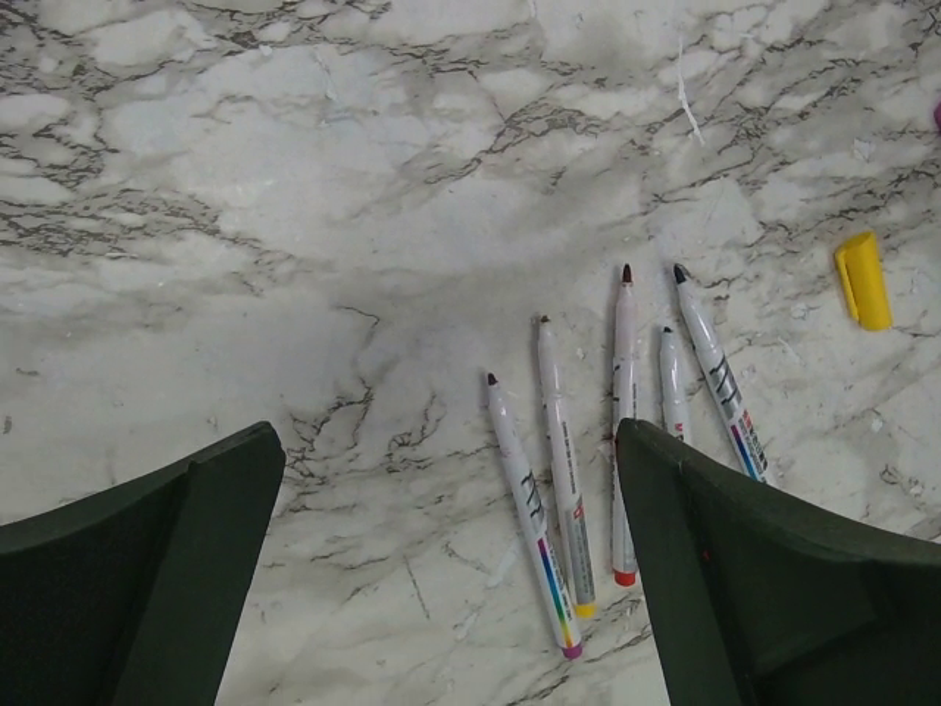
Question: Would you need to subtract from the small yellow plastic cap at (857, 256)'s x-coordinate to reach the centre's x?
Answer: Yes

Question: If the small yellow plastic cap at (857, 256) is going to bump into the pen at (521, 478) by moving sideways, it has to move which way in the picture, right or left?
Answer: Left

